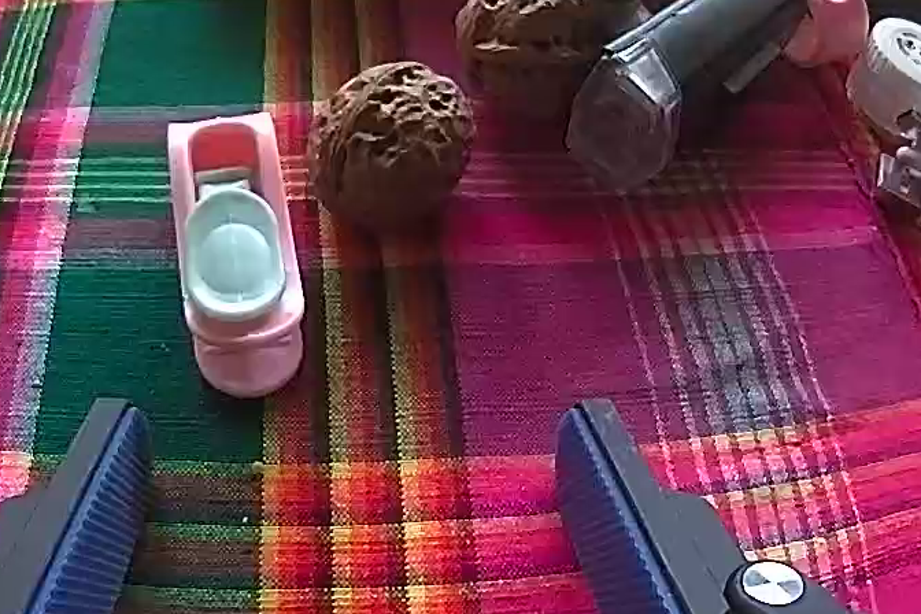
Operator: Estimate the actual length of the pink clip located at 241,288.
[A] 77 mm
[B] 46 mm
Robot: B
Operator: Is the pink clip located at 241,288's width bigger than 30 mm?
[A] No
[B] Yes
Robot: A
